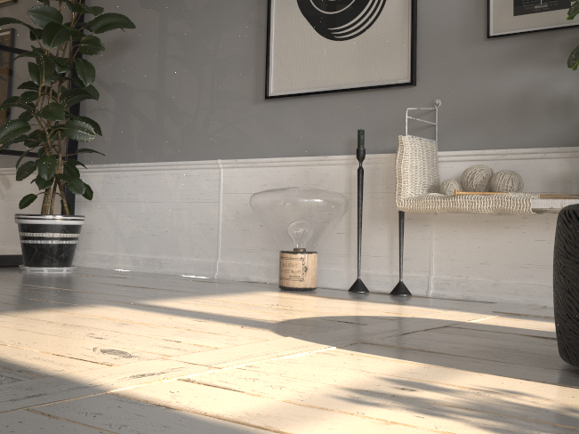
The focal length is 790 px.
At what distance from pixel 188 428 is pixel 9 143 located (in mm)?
3206

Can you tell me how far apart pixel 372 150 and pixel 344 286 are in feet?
2.02

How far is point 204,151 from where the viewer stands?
4094mm

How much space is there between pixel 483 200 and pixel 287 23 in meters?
1.45

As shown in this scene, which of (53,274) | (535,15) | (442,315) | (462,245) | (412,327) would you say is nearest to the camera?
(412,327)

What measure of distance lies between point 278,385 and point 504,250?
1.93 m

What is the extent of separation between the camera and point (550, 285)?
3017 mm

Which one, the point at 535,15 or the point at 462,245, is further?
the point at 462,245

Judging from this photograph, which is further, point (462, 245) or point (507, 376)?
point (462, 245)

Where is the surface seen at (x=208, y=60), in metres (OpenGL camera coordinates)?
(-0.43, 0.82, -4.10)

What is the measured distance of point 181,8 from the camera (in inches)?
166

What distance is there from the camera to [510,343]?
2.00 m

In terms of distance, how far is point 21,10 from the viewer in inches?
173

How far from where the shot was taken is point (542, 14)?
302 cm

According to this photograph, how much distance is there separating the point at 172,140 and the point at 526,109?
6.41ft

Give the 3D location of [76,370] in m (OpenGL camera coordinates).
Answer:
(-0.40, -0.28, -1.48)

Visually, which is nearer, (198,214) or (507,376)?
(507,376)

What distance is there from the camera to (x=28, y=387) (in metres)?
1.32

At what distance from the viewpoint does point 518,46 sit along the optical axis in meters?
3.10

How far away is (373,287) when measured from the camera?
11.3 feet

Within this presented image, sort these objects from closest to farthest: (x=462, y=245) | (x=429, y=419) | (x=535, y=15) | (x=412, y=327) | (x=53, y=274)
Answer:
1. (x=429, y=419)
2. (x=412, y=327)
3. (x=535, y=15)
4. (x=462, y=245)
5. (x=53, y=274)

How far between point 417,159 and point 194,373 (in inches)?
72.2

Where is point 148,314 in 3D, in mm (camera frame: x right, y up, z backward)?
(-423, -291, -2388)
